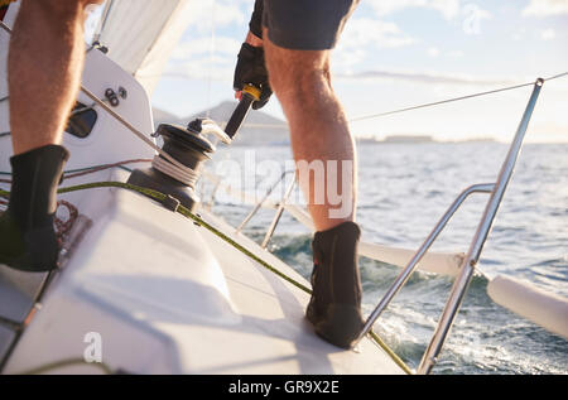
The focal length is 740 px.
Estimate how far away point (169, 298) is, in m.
1.02
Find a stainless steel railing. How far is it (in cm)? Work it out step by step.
Pixel: (473, 245)
Edge pixels: (418, 371), (542, 81)
Apparent span = sqrt((542 - 418)^2 + (371 - 81)^2) = 315 px
Actual span: about 52.3 cm
Distance from the camera = focal length * actual span / apparent span = 740 * 52.3 / 315 = 122.9 cm
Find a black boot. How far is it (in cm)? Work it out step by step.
Pixel: (336, 285)
Edge pixels: (336, 226), (336, 345)
Apparent span = 345 - 226 = 119 px
Actual span: about 19.4 cm
Distance from the camera = focal length * actual span / apparent span = 740 * 19.4 / 119 = 120.6 cm
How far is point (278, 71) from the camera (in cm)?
132.7
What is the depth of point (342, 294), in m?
1.20
